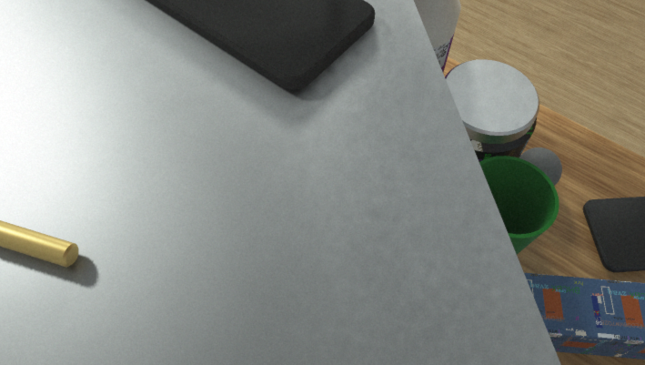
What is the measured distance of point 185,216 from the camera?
22.8 cm

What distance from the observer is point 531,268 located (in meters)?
0.485

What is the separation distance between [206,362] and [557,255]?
0.387 meters

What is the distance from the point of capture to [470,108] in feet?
1.424

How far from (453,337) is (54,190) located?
0.560 feet

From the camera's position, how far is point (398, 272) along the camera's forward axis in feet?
0.707

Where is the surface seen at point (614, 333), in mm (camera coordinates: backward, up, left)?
(-411, -113, -219)

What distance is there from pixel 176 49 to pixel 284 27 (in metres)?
0.055

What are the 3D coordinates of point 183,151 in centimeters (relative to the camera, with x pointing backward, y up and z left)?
(-24.5, 1.4, 6.1)

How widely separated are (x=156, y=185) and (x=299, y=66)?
8.5 cm

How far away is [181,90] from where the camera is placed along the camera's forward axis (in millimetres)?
263

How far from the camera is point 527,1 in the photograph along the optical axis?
201.8cm

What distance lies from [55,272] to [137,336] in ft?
0.141

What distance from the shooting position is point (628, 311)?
1.376 ft

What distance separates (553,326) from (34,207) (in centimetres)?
35.8

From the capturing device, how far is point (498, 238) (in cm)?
22.3

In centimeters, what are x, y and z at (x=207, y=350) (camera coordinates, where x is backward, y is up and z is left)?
(-20.0, -6.0, 4.1)

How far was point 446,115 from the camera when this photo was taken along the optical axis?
0.257m
